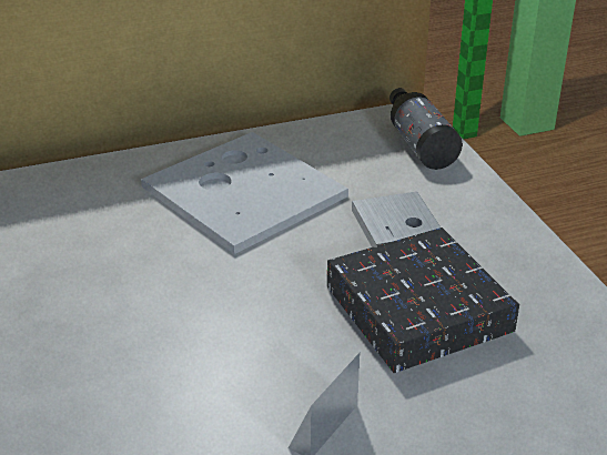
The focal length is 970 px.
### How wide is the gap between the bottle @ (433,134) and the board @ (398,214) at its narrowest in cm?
7.5

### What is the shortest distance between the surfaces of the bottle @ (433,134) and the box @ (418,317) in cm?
19.6

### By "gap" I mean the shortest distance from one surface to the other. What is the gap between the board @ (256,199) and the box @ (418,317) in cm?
12.8

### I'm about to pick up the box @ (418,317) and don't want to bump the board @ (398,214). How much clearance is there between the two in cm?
2.0

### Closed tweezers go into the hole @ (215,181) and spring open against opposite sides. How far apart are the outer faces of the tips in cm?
4.6

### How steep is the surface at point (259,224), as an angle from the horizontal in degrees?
1

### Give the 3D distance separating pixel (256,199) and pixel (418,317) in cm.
34.2

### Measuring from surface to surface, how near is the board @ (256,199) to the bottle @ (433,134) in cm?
12.4

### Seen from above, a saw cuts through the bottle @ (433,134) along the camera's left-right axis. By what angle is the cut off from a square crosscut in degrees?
17

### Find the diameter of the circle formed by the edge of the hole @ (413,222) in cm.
2.3

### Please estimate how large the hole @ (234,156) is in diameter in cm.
3.8

